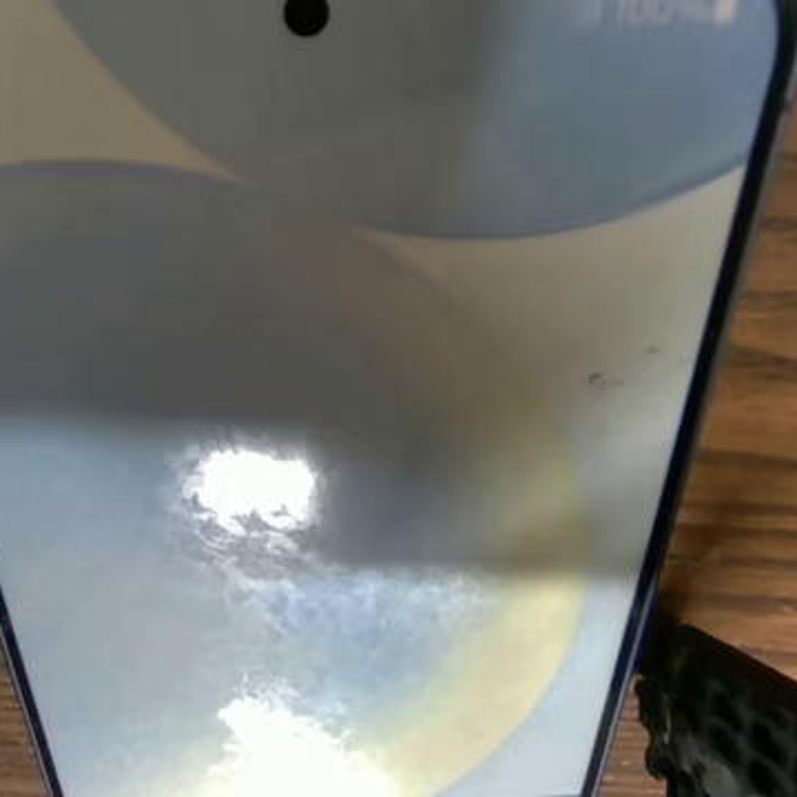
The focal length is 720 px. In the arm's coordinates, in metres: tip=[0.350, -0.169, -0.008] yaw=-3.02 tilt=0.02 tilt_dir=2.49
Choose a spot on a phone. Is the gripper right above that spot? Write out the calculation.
Phone: pixel (317, 242)
Where the gripper would land: (300, 654)
Gap right in the picture ≈ 0.001 m
Gap up in the picture ≈ 0.057 m
Picture right, in the arm's axes = (cos(yaw), sin(yaw)) = (cos(-3.02), sin(-3.02)) = (-0.993, -0.121)
Picture up, in the arm's axes = (-sin(yaw), cos(yaw)) = (0.121, -0.993)
Move = gap right * picture right + gap up * picture up = 0.001 * (-0.993, -0.121) + 0.057 * (0.121, -0.993) = (0.006, -0.057) m
Goal = tip + move = (0.350, -0.169) + (0.006, -0.057) = (0.356, -0.226) m
Distance to move = sqrt(0.006^2 + (-0.057)^2) = 0.057 m
Lined up (within 0.02 m)? 0.057 >= 0.02, so no
